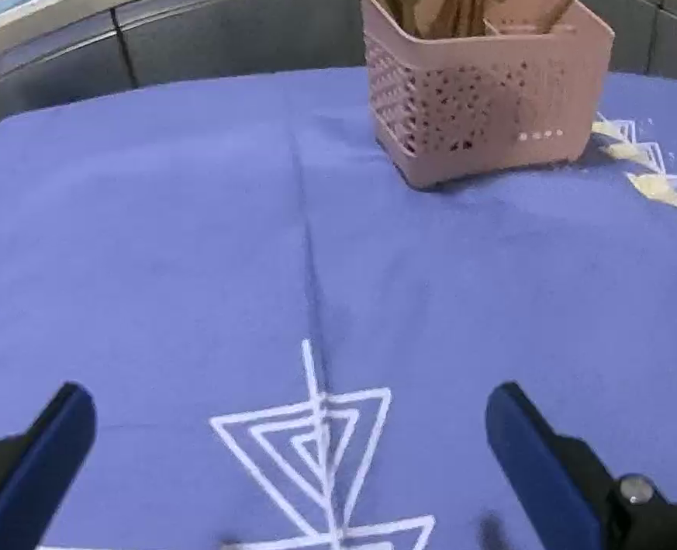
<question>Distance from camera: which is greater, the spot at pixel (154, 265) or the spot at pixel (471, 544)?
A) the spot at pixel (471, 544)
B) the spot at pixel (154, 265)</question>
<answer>B</answer>
